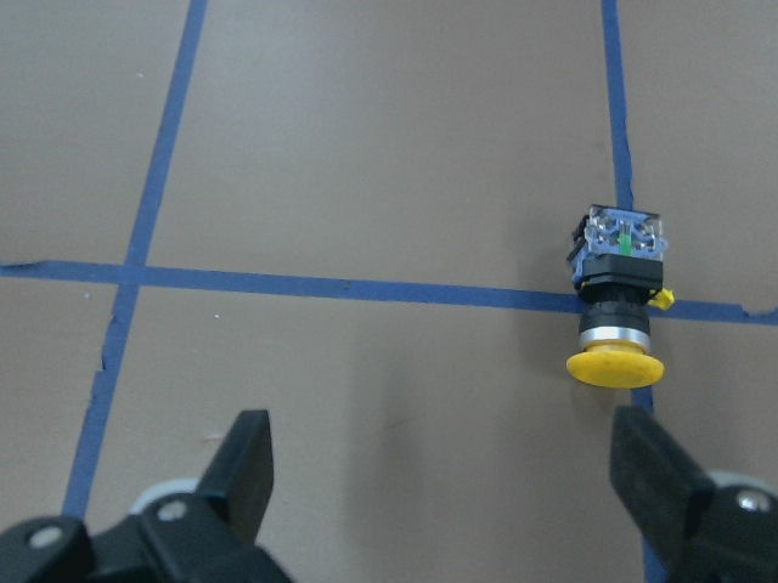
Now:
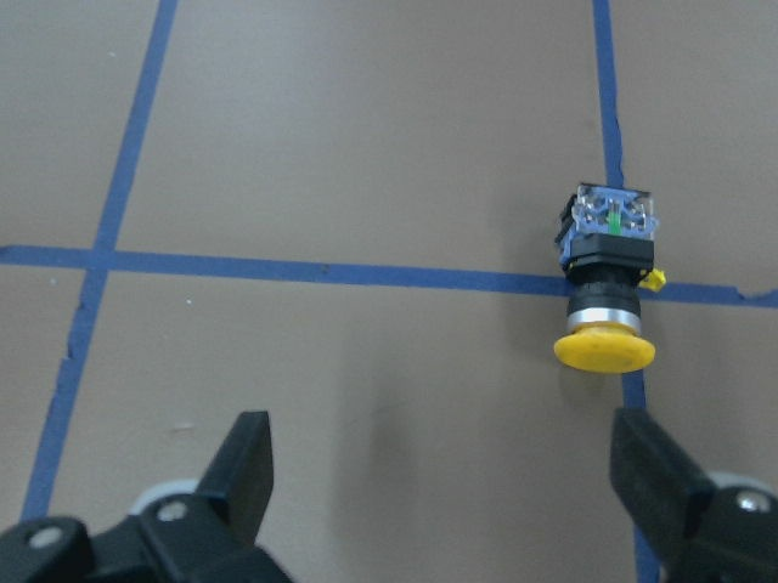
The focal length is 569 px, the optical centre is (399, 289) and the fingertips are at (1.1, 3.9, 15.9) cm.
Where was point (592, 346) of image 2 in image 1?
[604, 363]
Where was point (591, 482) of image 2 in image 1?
[599, 491]
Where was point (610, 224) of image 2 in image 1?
[621, 244]
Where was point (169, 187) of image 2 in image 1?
[196, 205]
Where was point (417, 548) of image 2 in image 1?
[429, 554]
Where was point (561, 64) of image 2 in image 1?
[572, 87]
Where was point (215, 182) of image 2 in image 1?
[241, 201]
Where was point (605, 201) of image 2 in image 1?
[616, 222]
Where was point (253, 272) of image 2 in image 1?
[278, 288]
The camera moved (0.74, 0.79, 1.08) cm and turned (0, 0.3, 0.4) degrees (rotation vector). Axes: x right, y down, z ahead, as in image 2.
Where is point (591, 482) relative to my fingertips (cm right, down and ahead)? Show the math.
In image 1: (599, 491)
Lens distortion: small
With the camera's turn undone = (599, 491) rotated by (0, -0.3, -0.4) degrees = (597, 489)
Shift in y = 489 - 482 = 7 px, too small to triangulate
Depth by eye: about 23.5 cm
Right of the camera = (x - centre x) * depth / focal length = (591 - 399) * 23.5 / 569 = 7.9 cm
Down from the camera = (y - centre y) * depth / focal length = (482 - 289) * 23.5 / 569 = 8.0 cm
Offset = (right, down, depth) - fingertips = (7.9, 8.0, 23.5) - (1.1, 3.9, 15.9) = (6.8, 4.1, 7.6) cm
Between the fingers? no
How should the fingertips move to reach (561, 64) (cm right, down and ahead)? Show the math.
In image 1: (572, 87)
Lens distortion: small
With the camera's turn undone = (572, 87) rotated by (0, -0.3, -0.4) degrees = (567, 86)
Shift in y = 86 - 64 = 22 px
Pixels from centre = 86 - 289 = -203 px
Depth = (focal length * move down - pixels from centre * move ahead) / shift = (569 * 0.79 - (-203) * 1.08) / 22 = (449.51 - (-219.24)) / 22 = 668.75 / 22 = 30.4 cm
Right of the camera = (x - centre x) * depth / focal length = (561 - 399) * 30.4 / 569 = 8.7 cm
Down from the camera = (y - centre y) * depth / focal length = (64 - 289) * 30.4 / 569 = -12.0 cm
Offset = (right, down, depth) - fingertips = (8.7, -12.0, 30.4) - (1.1, 3.9, 15.9) = (7.6, -15.9, 14.5) cm
Between the fingers? no
